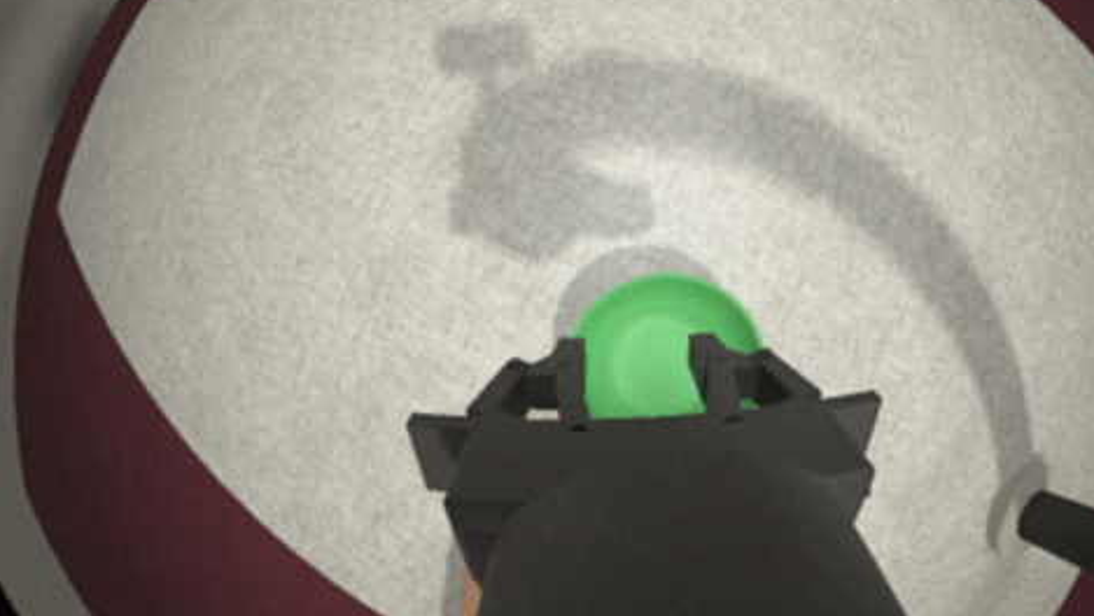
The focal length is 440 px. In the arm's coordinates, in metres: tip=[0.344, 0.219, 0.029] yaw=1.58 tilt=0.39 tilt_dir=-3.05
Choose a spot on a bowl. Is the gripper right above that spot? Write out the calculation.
Bowl: pixel (656, 344)
Where the gripper would land: (631, 336)
Error right in the image ~ 0.014 m
Error up in the image ~ -0.005 m
Image right, in the arm's axes = (cos(yaw), sin(yaw)) = (cos(1.58), sin(1.58)) = (-0.009, 1.000)
Image up, in the arm's axes = (-sin(yaw), cos(yaw)) = (-1.000, -0.009)
Move = error right * image right + error up * image up = 0.014 * (-0.009, 1.000) + (-0.005) * (-1.000, -0.009) = (0.005, 0.014) m
Goal = tip + move = (0.344, 0.219) + (0.005, 0.014) = (0.349, 0.233) m
Length of the move = sqrt(0.005**2 + 0.014**2) = 0.015 m
Lined up (within 0.02 m)? 0.015 < 0.02, so yes
